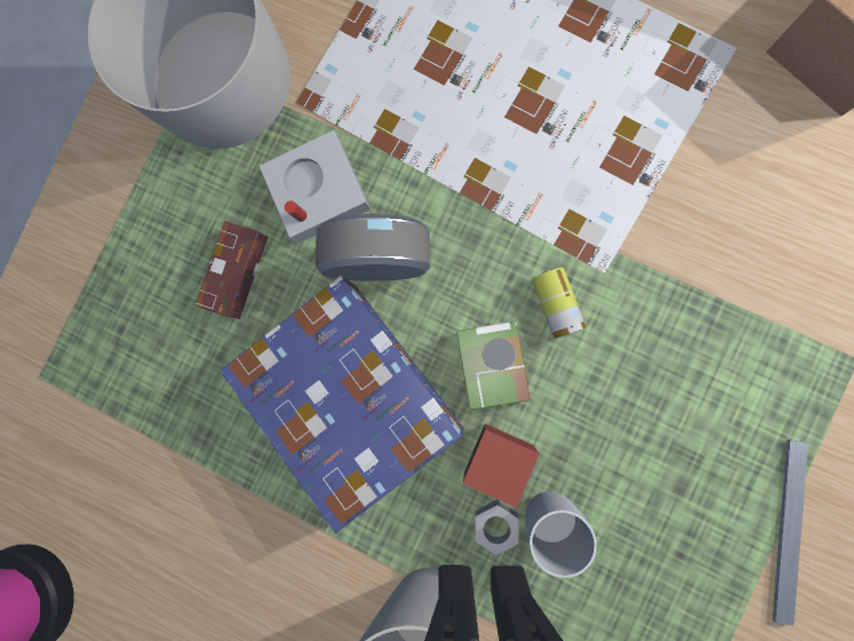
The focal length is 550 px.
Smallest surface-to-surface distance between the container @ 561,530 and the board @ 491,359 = 7 cm
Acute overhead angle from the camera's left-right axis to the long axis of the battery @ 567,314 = 71°
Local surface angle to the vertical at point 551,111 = 90°
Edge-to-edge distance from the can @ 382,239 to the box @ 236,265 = 6 cm
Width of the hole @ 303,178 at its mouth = 3 cm
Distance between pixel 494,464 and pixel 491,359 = 7 cm
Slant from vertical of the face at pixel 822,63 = 0°
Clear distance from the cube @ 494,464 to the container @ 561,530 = 1 cm
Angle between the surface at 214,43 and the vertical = 90°
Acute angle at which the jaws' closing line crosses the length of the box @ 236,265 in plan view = 71°
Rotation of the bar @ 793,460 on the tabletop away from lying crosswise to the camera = 83°
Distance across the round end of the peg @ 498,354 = 2 cm
